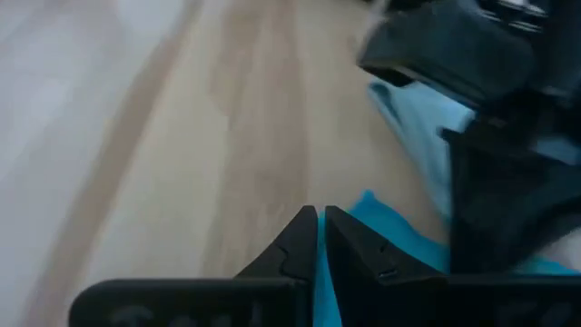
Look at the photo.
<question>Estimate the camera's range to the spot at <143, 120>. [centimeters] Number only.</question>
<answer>16.3</answer>
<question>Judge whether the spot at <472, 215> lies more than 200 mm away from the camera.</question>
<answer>no</answer>
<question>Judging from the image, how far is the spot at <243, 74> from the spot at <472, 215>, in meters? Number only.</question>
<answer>0.163</answer>
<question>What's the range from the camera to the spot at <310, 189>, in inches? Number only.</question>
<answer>6.5</answer>
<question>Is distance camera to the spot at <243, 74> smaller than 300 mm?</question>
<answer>yes</answer>
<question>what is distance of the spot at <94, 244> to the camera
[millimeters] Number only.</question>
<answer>121</answer>
